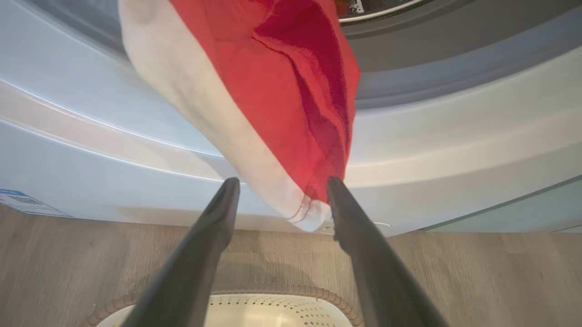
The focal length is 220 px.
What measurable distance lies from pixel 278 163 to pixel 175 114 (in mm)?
88

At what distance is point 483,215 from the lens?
32.2cm

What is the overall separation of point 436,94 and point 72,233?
50.4 cm

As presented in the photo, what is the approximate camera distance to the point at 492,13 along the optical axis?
0.112 metres

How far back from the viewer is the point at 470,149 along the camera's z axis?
0.563 ft

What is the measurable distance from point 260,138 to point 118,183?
193 mm

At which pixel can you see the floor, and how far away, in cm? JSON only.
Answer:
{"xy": [477, 272], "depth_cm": 50.8}

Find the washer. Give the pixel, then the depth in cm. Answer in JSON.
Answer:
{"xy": [454, 150], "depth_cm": 17.6}

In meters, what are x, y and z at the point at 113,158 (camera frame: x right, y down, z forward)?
(-0.134, 0.000, 0.165)

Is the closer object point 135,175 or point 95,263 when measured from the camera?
point 135,175

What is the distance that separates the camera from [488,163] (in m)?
0.169

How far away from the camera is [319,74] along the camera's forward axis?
0.372ft

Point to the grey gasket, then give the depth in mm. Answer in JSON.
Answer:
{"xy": [431, 41], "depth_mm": 125}

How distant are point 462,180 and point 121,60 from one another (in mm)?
264

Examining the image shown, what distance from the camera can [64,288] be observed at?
0.301 m

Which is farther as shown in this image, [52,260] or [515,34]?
[52,260]

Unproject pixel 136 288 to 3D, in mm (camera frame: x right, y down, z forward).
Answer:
(-232, 195, 324)

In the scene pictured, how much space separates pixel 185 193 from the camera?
9.26 inches

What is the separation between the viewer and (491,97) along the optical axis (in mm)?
135

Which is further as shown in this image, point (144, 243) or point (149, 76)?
point (144, 243)
